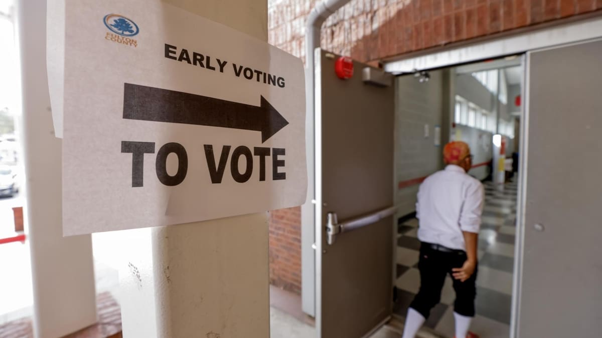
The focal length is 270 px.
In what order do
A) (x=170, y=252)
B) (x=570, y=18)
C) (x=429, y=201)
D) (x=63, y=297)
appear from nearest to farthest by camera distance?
(x=170, y=252) → (x=63, y=297) → (x=570, y=18) → (x=429, y=201)

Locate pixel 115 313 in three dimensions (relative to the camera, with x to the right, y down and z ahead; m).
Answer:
(-0.92, 0.71, 1.35)

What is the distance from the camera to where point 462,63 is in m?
1.99

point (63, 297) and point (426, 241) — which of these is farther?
point (426, 241)

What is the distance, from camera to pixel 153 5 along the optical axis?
531 millimetres

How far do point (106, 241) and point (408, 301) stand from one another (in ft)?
9.29

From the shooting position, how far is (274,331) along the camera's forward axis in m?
2.42

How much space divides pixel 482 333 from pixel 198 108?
2.90m

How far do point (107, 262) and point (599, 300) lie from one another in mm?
5329

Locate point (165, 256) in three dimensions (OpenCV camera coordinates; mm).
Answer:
(-290, 187, 587)

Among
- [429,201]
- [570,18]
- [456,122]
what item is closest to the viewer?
[570,18]

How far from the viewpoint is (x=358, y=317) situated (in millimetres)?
2125

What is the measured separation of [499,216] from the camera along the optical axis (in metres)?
6.05

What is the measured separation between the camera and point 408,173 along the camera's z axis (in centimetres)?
538

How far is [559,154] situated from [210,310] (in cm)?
206

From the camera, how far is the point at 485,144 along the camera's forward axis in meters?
10.2

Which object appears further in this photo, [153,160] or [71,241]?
[71,241]

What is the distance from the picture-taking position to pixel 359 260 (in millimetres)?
2100

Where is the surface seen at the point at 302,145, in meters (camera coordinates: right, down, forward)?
(0.01, -0.07, 0.82)

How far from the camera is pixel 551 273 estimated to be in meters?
1.70

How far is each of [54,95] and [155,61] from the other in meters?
0.17

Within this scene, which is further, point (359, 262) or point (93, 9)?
point (359, 262)

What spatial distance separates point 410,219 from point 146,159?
19.4ft
